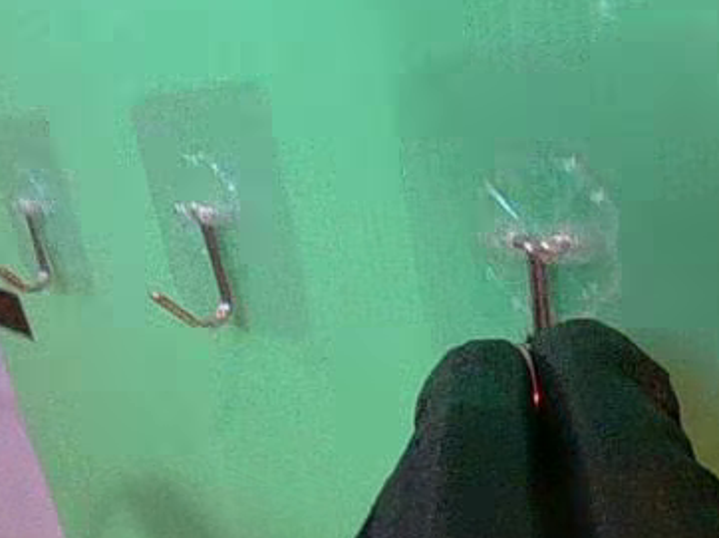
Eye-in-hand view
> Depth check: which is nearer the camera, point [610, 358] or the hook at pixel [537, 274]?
Point [610, 358], I think.
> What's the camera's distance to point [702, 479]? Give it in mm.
Maybe 71 mm.
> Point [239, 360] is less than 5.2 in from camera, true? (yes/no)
No.
